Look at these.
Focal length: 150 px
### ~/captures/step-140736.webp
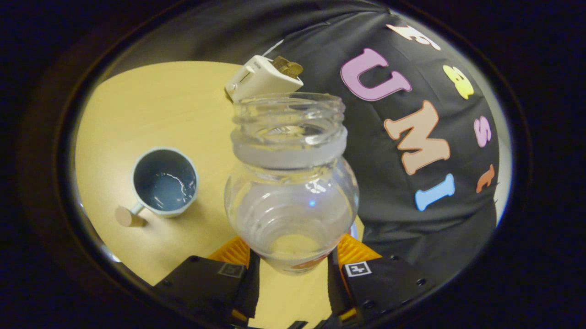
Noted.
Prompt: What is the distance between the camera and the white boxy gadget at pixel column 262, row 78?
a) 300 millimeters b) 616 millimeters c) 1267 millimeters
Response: a

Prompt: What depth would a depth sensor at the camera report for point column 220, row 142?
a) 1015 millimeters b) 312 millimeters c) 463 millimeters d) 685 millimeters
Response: b

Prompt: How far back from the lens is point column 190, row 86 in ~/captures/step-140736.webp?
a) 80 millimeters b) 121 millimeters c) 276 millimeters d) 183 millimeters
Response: c

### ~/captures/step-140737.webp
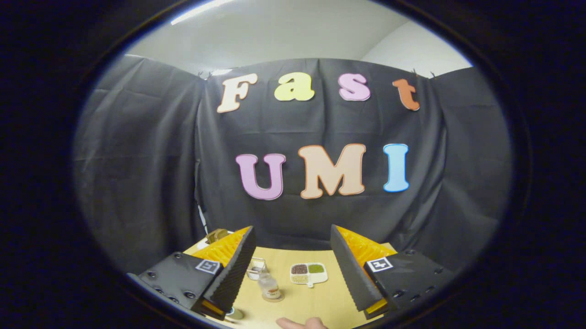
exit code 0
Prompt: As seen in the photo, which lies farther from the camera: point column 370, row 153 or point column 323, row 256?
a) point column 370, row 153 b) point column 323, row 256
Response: a

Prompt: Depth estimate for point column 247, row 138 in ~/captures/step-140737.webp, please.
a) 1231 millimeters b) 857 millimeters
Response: b

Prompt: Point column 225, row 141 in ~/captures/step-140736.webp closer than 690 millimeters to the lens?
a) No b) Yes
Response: b

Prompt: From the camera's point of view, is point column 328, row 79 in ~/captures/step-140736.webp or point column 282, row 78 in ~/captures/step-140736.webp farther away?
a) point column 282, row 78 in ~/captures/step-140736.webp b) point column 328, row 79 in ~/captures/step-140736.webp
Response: b

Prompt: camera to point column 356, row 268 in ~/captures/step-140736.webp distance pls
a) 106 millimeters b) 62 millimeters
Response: b

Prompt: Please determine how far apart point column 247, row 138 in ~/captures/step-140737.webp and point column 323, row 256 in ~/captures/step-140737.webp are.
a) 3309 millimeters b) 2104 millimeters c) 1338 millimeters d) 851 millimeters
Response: d

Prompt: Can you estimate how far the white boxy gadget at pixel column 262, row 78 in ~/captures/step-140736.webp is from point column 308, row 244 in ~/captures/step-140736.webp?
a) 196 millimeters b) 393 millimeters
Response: b

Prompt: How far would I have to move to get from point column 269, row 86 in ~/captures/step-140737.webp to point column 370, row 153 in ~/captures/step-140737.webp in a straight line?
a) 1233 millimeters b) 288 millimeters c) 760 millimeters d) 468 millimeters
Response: c

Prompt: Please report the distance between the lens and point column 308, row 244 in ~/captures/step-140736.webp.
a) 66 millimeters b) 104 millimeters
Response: a

